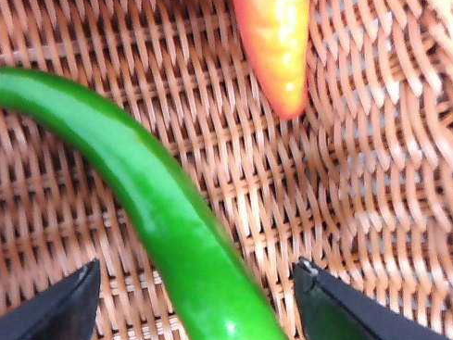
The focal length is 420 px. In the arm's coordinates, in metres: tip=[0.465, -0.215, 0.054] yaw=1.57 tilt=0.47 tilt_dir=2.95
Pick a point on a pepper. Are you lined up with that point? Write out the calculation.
Pepper: at (172, 229)
Where the gripper would land: (198, 272)
Gap right in the image ≈ -0.009 m
Gap up in the image ≈ 0.014 m
Image right, in the arm's axes = (cos(yaw), sin(yaw)) = (cos(1.57), sin(1.57)) = (0.001, 1.000)
Image up, in the arm's axes = (-sin(yaw), cos(yaw)) = (-1.000, 0.001)
Move = gap right * image right + gap up * image up = -0.009 * (0.001, 1.000) + 0.014 * (-1.000, 0.001) = (-0.014, -0.009) m
Goal = tip + move = (0.465, -0.215) + (-0.014, -0.009) = (0.451, -0.224) m
Distance to move = sqrt((-0.014)^2 + (-0.009)^2) = 0.017 m
Lined up (within 0.02 m)? 0.017 < 0.02, so yes
